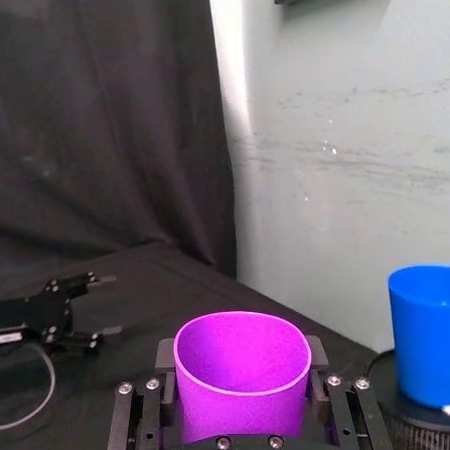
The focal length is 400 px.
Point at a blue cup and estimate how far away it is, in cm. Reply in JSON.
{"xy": [438, 355], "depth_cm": 24.9}
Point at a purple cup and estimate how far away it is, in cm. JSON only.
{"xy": [242, 360], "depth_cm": 17.0}
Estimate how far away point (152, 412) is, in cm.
13.0
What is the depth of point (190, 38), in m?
0.84
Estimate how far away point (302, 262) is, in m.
0.97
